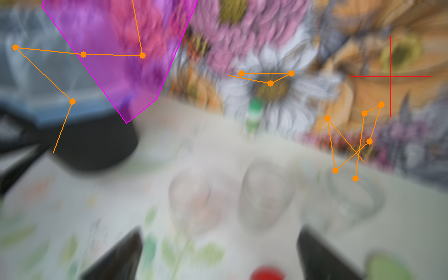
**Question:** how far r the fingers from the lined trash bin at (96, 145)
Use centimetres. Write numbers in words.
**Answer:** thirty-four centimetres

